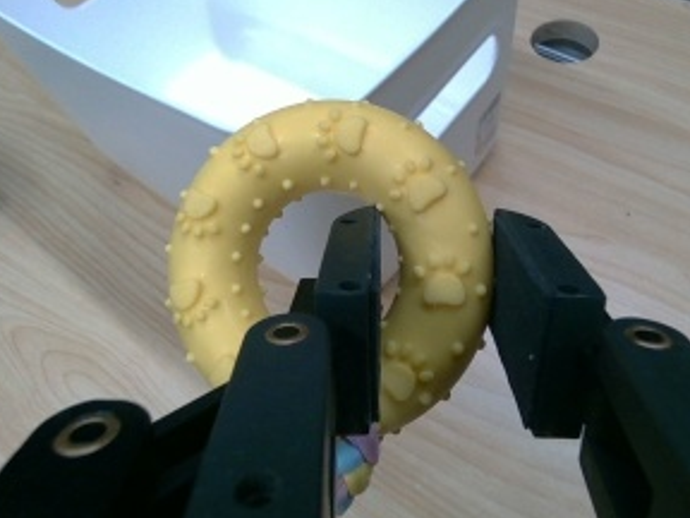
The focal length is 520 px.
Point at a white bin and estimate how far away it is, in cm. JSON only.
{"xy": [231, 32], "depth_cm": 40.8}
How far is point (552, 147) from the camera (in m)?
0.34
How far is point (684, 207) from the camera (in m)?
0.30
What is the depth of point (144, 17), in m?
0.35
